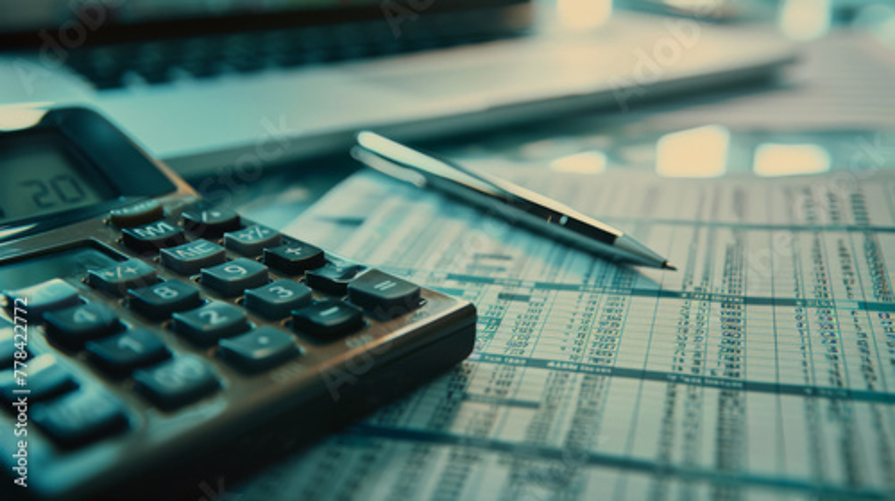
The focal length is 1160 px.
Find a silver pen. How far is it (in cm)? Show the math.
Location: (505, 199)
Endpoints: (358, 142), (673, 267)
Apparent size = sqrt((673 - 358)^2 + (267 - 142)^2) = 339 px
Actual size ≈ 10.7 cm
Distance from the camera = focal length * actual size / apparent size = 1160 * 10.7 / 339 = 36.6 cm
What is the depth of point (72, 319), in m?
0.268
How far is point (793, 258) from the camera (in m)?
0.339
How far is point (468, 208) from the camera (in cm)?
38.8
